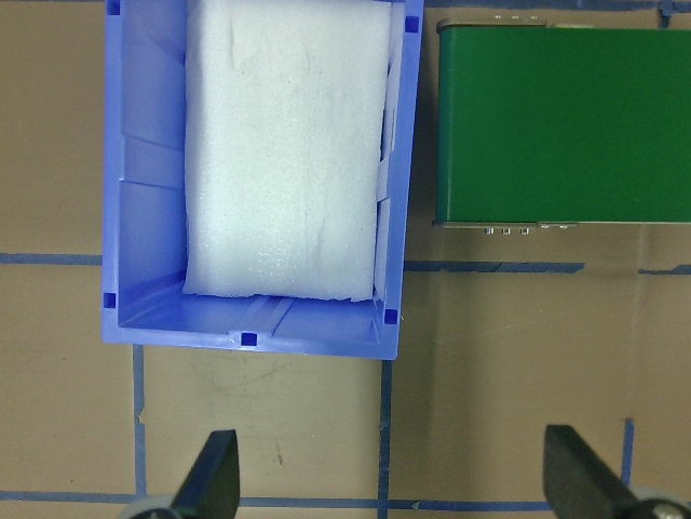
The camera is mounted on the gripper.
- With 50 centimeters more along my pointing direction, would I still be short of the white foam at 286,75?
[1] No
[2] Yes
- 1
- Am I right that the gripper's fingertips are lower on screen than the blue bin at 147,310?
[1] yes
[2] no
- 1
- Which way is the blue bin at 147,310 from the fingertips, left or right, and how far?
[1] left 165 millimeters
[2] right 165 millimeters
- 1
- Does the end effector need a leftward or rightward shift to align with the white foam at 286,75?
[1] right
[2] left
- 2
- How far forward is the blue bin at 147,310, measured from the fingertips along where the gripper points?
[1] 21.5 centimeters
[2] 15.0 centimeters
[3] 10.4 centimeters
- 1
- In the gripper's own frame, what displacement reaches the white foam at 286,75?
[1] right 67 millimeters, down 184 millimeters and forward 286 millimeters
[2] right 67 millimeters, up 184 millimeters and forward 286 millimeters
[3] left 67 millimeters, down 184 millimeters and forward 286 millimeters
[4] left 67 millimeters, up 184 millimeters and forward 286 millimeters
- 4
